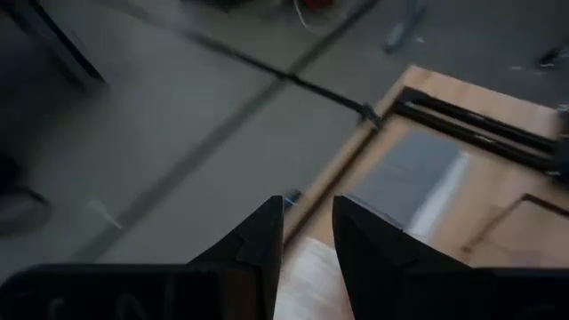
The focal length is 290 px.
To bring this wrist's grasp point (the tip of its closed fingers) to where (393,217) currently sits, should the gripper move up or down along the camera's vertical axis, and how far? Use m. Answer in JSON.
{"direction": "down", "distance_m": 0.079}

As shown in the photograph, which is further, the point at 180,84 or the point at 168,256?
the point at 180,84

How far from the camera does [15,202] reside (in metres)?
1.800

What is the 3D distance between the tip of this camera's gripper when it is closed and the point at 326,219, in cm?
45.0

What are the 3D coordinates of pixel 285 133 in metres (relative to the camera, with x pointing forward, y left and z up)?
(1.888, 0.003, 0.189)

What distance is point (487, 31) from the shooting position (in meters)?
2.284

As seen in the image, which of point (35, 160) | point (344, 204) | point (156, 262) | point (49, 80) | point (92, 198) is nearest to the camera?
point (344, 204)

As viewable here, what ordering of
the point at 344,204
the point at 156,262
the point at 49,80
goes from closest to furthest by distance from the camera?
1. the point at 344,204
2. the point at 156,262
3. the point at 49,80

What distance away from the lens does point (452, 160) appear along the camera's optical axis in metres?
0.571

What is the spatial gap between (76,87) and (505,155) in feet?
9.840

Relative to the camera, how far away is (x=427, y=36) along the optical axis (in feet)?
7.662

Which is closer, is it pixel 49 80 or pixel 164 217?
pixel 164 217

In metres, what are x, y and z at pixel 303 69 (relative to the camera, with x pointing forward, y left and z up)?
(2.275, -0.137, 0.735)

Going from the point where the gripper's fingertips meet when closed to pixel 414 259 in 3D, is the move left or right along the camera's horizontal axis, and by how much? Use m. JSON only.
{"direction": "right", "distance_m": 0.017}

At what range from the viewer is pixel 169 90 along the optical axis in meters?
2.317

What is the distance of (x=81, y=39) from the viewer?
2.926 metres

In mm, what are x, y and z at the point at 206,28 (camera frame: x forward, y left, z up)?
(2853, 792, 1342)

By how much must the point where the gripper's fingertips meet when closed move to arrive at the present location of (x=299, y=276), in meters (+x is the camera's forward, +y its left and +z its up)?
(0.345, -0.010, -0.162)

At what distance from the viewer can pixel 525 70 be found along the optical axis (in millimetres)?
1973

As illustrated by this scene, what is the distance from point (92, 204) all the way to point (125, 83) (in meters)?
1.177

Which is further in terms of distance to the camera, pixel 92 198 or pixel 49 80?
pixel 49 80

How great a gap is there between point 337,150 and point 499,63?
4.632ft

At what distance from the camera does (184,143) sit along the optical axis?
1949mm

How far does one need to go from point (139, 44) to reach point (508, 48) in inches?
124.69

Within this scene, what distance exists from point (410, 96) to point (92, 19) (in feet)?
12.481

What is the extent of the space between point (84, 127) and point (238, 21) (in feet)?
5.599

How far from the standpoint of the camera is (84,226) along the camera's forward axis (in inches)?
64.74
